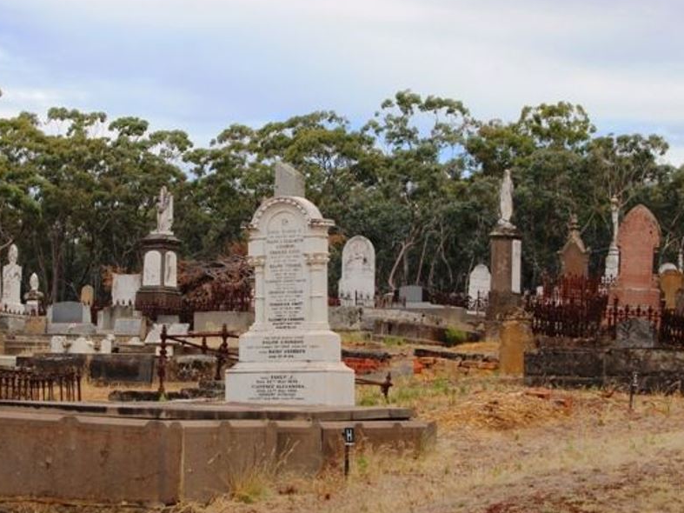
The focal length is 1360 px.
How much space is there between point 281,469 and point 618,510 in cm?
411

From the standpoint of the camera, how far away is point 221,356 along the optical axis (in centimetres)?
2269

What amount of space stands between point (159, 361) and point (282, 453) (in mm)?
11045

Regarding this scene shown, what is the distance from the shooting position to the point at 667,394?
1956cm

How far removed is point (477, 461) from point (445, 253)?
56.1 metres

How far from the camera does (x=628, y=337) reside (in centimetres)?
2039

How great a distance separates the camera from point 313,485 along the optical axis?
12.6 m

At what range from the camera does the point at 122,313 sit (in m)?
40.7

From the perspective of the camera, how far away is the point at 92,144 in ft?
231

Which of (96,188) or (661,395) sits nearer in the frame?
(661,395)

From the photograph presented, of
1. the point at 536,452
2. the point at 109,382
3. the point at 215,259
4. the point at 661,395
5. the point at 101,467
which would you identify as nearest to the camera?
the point at 101,467

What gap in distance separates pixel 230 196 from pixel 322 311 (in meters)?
54.2

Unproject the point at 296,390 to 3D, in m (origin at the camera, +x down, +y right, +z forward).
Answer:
(1.71, -0.58, 17.36)

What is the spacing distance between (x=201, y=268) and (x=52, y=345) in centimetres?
2152

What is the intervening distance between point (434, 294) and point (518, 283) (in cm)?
858

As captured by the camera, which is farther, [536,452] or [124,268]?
[124,268]

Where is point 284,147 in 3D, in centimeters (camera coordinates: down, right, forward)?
(-587, -309, 7325)

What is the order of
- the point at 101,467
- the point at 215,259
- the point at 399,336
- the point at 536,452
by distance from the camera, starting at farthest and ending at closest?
the point at 215,259 > the point at 399,336 > the point at 536,452 > the point at 101,467

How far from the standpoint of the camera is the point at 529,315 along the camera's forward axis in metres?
24.2

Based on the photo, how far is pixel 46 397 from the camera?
2039 cm

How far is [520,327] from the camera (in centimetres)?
2352

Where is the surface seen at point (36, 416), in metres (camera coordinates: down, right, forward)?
(1.41, -2.69, 11.92)

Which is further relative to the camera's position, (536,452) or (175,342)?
(175,342)
